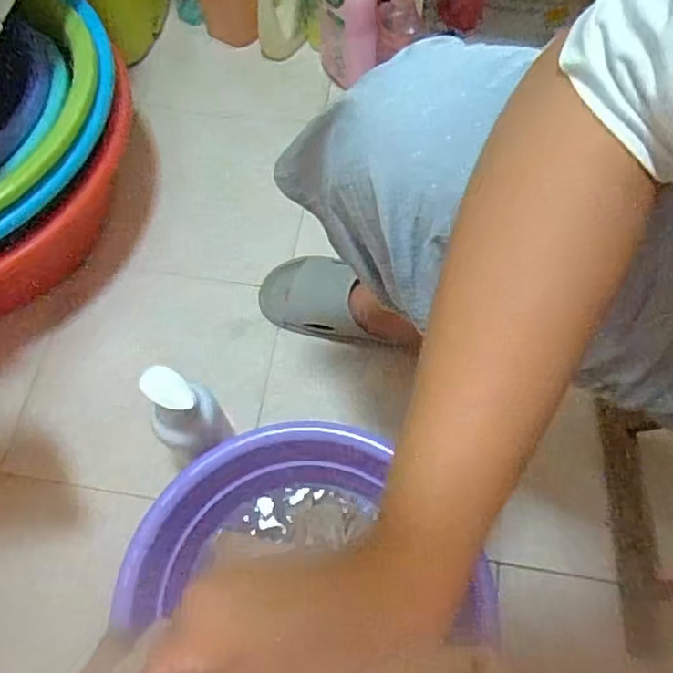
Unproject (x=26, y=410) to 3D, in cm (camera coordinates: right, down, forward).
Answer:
(-37.1, 8.8, 75.3)

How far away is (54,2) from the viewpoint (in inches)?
28.63

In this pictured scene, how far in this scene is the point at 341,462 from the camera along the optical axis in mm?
694

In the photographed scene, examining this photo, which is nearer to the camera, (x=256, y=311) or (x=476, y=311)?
(x=476, y=311)

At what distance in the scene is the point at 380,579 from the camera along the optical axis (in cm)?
25.0

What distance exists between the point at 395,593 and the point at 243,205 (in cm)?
72.9

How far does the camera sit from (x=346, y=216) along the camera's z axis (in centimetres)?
40.1

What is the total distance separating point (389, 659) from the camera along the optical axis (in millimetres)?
236

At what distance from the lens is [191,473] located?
64.3 centimetres

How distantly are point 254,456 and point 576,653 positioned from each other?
404 mm

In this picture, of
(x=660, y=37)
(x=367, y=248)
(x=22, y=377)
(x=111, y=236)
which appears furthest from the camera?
(x=111, y=236)

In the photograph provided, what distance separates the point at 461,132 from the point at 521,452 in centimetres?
16.6

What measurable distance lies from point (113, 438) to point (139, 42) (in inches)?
26.72

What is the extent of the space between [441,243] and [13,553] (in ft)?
2.132

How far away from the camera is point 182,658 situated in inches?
9.49

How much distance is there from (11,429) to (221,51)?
66.3 centimetres

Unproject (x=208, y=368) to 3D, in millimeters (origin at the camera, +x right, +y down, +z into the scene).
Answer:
(-165, 41, 810)

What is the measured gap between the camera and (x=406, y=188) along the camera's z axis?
337mm

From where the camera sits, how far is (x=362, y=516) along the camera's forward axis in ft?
2.356

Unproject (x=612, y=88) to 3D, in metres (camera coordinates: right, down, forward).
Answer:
(0.107, -0.097, 0.244)

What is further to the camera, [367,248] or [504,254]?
[367,248]

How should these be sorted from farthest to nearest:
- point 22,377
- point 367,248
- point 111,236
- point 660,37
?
point 111,236 → point 22,377 → point 367,248 → point 660,37

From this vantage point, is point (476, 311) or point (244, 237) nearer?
point (476, 311)
